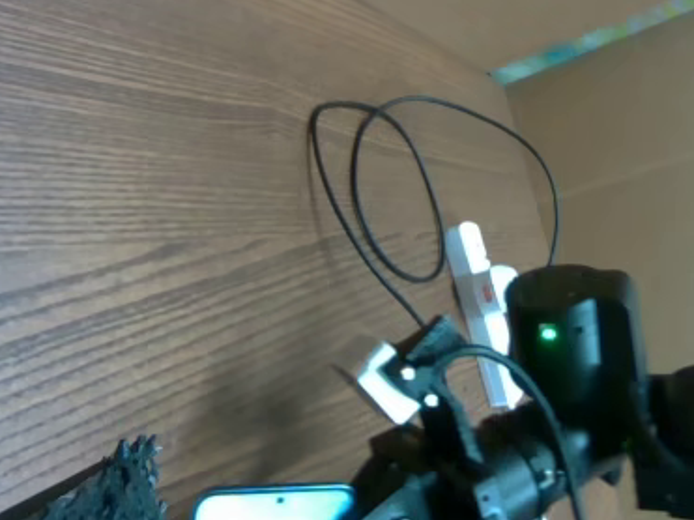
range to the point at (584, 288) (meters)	0.306
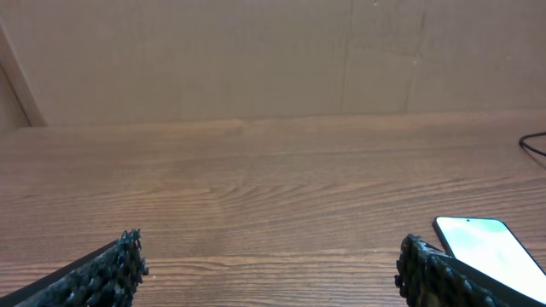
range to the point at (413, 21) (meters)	0.534
